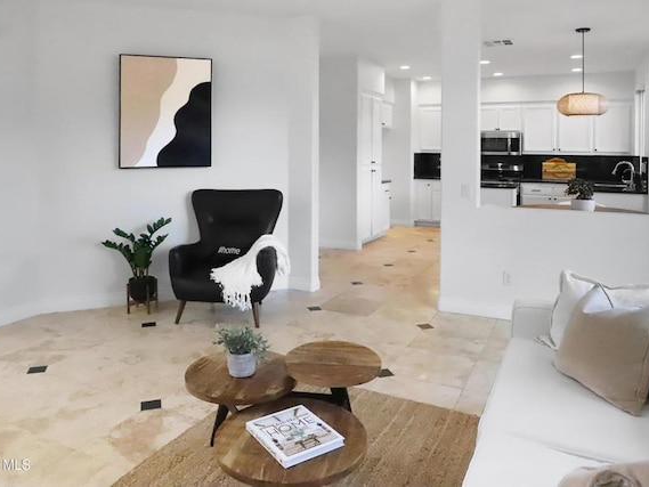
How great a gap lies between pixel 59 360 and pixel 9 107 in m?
2.09

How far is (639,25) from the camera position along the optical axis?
225 inches

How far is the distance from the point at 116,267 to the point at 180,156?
3.69ft

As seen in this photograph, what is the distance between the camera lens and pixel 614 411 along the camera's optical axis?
2.04 m

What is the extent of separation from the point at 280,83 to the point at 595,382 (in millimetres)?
4169

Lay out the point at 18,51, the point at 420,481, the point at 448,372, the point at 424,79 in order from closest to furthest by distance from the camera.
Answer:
the point at 420,481 < the point at 448,372 < the point at 18,51 < the point at 424,79

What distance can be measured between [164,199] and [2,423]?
2712 millimetres

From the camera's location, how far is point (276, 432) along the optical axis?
6.33 feet

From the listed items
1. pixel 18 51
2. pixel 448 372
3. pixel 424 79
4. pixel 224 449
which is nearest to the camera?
pixel 224 449

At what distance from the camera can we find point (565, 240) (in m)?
4.46

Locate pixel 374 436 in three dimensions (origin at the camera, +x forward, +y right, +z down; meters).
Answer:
(2.73, 0.23, 0.90)

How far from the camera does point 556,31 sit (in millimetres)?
5982

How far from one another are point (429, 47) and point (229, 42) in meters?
2.62

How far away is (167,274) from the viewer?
5318mm

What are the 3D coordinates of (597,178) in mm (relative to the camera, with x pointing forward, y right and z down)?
(9198, 4252, -1015)

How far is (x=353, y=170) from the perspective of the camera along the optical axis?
7864 mm

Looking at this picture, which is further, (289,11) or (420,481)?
(289,11)

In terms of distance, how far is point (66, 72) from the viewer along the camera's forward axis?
4.75 m

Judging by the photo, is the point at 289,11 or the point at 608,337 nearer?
the point at 608,337

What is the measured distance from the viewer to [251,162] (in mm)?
5496

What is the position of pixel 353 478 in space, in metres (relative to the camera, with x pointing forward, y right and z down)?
(2.38, 0.12, 0.96)

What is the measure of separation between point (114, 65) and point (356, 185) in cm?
375

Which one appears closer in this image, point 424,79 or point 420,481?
point 420,481
